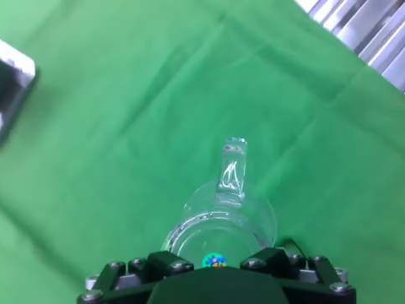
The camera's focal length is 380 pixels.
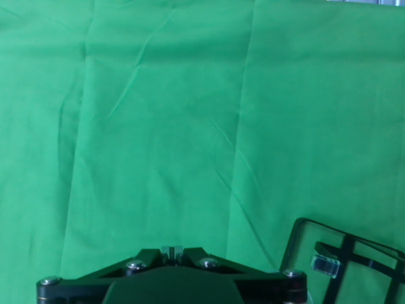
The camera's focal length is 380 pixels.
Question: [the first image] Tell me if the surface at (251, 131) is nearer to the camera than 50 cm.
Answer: Yes.

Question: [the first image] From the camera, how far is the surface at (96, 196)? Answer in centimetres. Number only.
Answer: 37.1

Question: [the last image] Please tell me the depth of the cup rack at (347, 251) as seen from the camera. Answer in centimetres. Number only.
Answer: 42.3

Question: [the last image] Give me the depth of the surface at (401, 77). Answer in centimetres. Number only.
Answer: 43.4

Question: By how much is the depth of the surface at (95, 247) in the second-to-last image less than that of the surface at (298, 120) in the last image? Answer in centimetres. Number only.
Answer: 6.0

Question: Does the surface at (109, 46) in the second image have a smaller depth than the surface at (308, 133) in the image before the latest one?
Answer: No.

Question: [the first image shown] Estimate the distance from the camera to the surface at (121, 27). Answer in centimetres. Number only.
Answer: 37.8

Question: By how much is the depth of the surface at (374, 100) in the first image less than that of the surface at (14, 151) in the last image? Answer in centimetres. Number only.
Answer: 6.0

